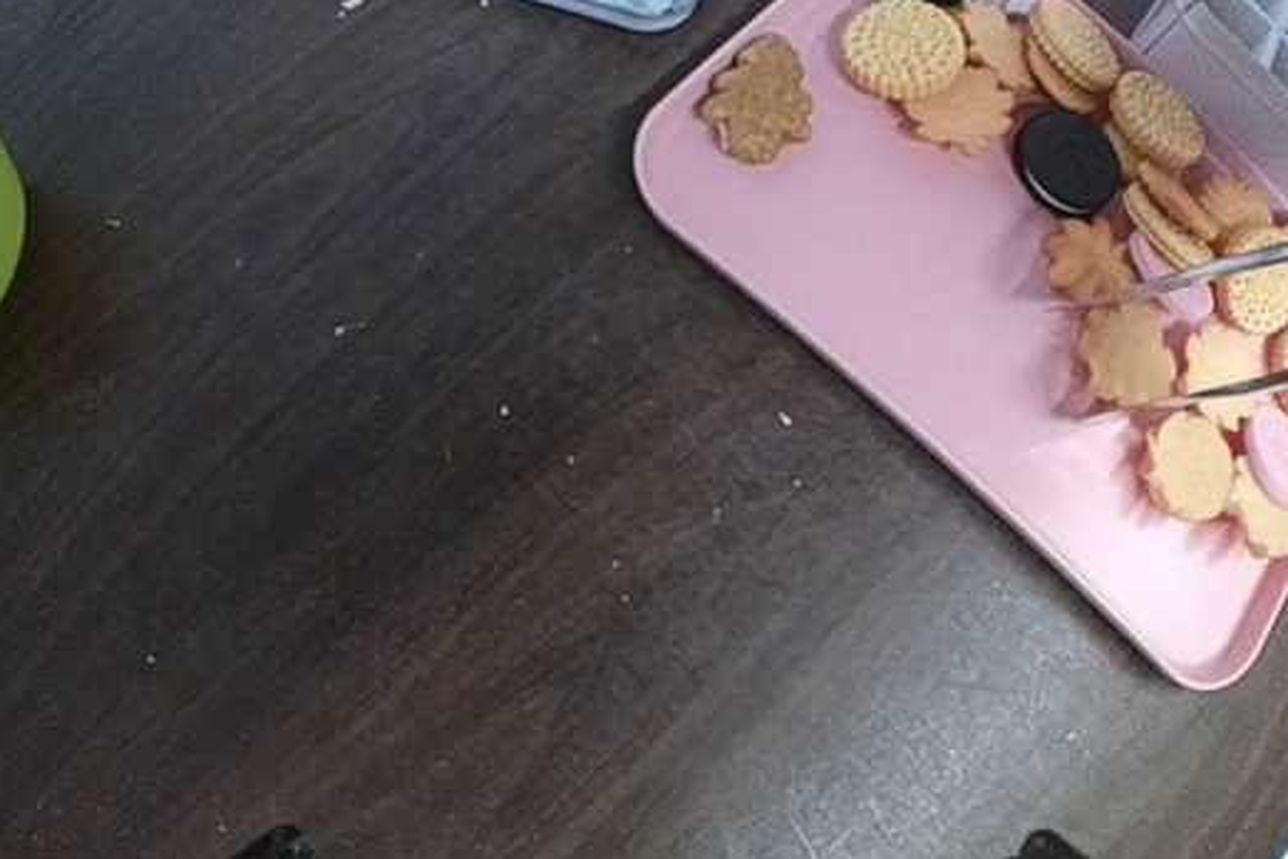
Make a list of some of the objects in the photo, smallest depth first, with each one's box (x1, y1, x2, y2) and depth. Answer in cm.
round beige cookie: [1142, 412, 1233, 521]; 26.6 cm
round beige cookie: [1122, 184, 1214, 271]; 26.9 cm
round beige cookie: [1137, 161, 1223, 246]; 27.3 cm
brown tree-shaped cookie: [700, 35, 814, 166]; 27.8 cm
pink cookie: [1129, 231, 1216, 325]; 27.8 cm
round beige cookie: [841, 0, 965, 102]; 27.9 cm
round beige cookie: [1109, 72, 1206, 171]; 28.3 cm
black sandwich cookie: [1013, 109, 1122, 218]; 28.5 cm
round beige cookie: [1025, 37, 1099, 114]; 28.6 cm

